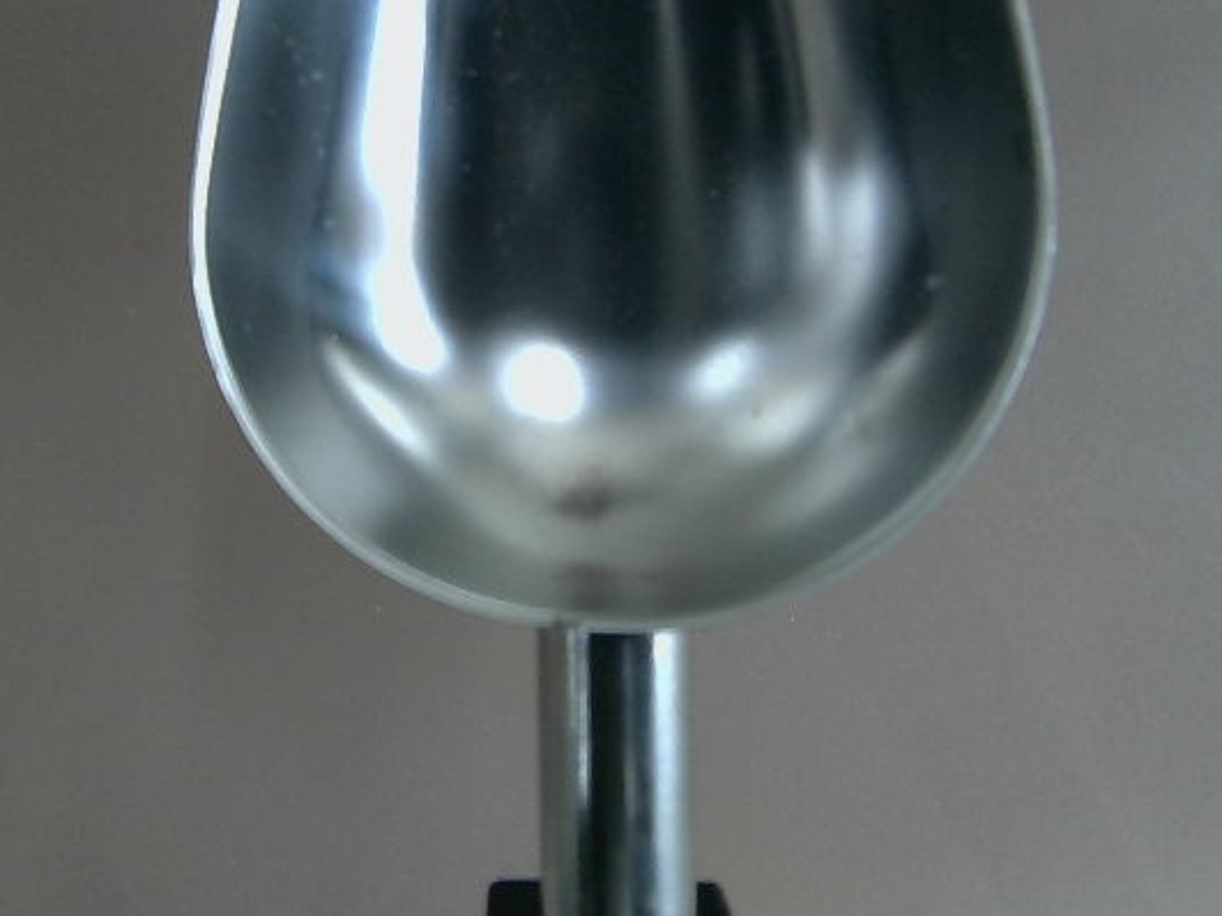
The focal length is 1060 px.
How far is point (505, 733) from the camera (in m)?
0.400
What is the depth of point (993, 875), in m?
0.440
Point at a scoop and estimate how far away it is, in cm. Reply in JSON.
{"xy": [627, 185], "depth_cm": 14.4}
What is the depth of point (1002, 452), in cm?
39.8
